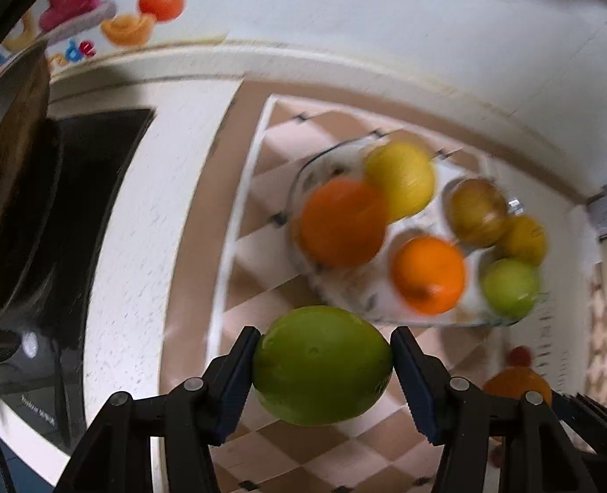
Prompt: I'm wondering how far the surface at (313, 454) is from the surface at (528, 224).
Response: 11.2 inches

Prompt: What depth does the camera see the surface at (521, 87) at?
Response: 7.9 inches

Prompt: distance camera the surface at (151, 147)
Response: 9.3 inches

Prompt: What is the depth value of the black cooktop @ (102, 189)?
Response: 8.4 inches

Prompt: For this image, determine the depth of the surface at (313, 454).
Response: 6.9 inches

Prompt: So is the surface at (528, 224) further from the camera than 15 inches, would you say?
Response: nope

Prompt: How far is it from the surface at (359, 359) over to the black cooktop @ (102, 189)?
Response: 10.8 inches

